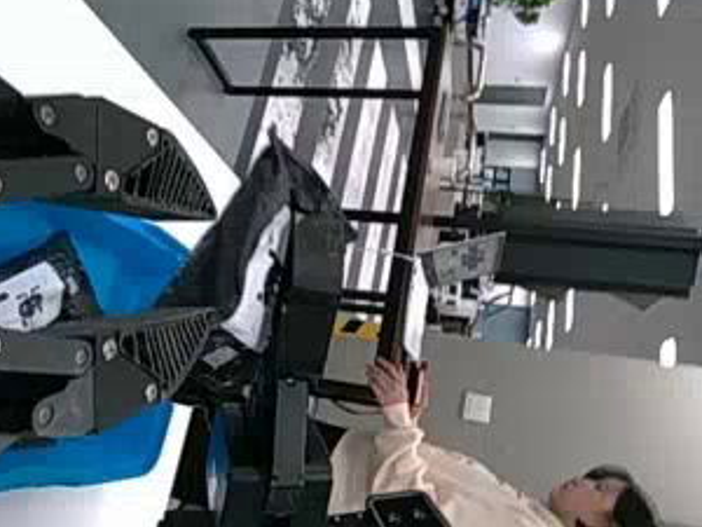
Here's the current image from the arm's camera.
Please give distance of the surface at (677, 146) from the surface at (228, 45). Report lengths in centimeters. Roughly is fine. 407 cm.
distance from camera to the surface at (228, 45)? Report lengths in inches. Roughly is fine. 85 in.
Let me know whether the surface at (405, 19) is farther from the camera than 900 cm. Nope.
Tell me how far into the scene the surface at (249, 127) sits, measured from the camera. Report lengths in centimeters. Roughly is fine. 240 cm.
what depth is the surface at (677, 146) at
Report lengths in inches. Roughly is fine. 171 in.
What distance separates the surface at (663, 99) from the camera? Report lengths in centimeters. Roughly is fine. 479 cm.
